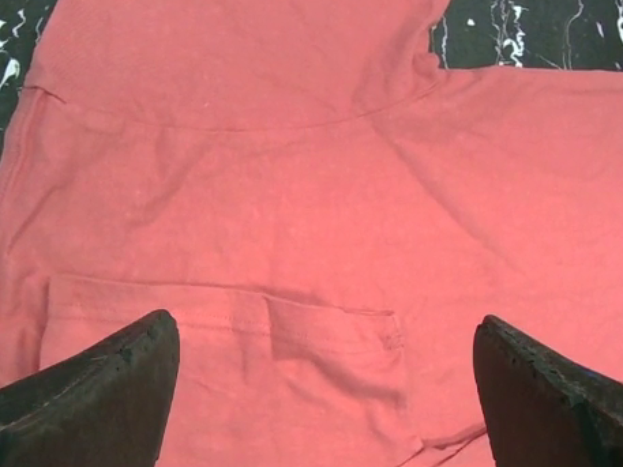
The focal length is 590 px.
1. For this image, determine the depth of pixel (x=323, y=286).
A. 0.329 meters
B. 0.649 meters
A.
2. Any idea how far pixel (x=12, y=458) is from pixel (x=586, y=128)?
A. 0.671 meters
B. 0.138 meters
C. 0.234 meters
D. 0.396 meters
D.
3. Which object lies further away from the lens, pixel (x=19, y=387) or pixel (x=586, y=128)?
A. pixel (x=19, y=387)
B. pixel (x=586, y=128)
B.
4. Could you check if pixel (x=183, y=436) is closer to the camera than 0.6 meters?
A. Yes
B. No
A.
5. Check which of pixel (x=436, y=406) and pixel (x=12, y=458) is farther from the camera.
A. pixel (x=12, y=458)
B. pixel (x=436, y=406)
B.
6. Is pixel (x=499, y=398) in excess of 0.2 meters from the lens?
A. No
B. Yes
A.
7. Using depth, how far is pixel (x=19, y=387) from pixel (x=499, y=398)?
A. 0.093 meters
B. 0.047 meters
A.
